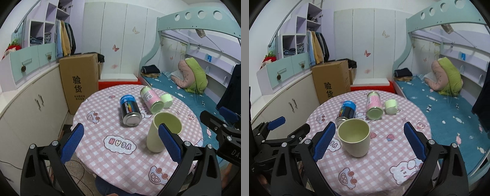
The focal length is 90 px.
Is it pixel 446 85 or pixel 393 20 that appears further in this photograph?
pixel 393 20

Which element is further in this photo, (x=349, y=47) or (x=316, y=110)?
(x=349, y=47)

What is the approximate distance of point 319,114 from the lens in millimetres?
414

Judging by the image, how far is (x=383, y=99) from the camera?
0.529 metres

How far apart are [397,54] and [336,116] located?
5.471 ft

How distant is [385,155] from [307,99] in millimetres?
1133

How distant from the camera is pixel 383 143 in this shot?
0.926 feet

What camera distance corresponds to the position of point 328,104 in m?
0.494

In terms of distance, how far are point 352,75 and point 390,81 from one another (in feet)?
2.609

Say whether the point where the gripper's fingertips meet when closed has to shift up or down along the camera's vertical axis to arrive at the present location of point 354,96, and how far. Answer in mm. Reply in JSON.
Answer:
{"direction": "up", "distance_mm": 45}

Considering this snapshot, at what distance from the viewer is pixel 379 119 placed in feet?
1.280

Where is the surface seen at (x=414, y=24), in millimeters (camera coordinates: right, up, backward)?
(721, 1154, -1001)

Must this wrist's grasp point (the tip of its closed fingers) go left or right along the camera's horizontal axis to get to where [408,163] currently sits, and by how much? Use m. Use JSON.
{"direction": "right", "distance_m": 0.115}

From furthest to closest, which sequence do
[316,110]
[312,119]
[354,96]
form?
[354,96] → [316,110] → [312,119]

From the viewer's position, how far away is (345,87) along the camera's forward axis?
1.182 meters

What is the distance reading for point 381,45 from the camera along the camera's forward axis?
60.45 inches

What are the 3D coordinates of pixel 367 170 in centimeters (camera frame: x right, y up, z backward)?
(-0.6, -20.4, -20.0)

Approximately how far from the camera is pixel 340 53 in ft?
5.218

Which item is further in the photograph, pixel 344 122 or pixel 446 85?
pixel 446 85

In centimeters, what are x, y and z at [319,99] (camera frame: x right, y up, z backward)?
(-76.5, -3.8, -126.5)

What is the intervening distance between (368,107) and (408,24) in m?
1.783

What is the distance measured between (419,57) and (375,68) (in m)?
0.992

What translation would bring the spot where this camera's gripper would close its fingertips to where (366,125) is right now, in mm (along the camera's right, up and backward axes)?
(-10, -36, -103)

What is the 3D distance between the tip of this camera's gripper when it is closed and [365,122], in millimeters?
106

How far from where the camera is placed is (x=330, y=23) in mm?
1203

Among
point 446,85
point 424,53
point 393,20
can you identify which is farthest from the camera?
point 424,53

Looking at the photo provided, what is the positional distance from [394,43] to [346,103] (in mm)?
1635
